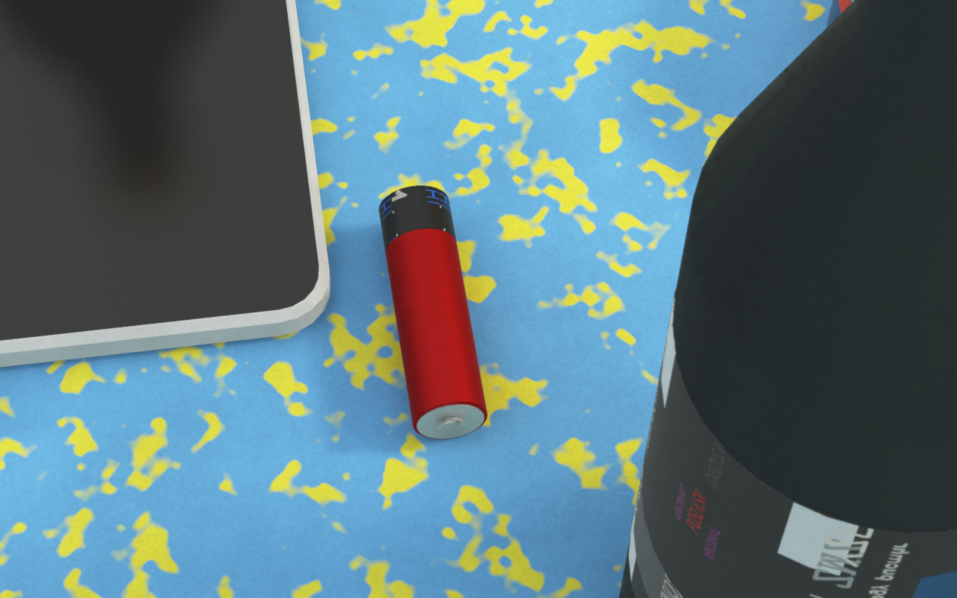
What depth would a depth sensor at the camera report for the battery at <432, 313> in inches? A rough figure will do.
Around 16 inches.
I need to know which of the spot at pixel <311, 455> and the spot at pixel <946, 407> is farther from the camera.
Probably the spot at pixel <311, 455>.
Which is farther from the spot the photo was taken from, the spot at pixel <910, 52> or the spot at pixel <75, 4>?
That would be the spot at pixel <75, 4>.
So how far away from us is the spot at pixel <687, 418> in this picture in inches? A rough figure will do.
About 12 inches from the camera.
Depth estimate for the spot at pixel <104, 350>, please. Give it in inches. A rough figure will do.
About 17 inches from the camera.
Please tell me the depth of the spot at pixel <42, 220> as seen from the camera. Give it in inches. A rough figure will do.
Approximately 17 inches.
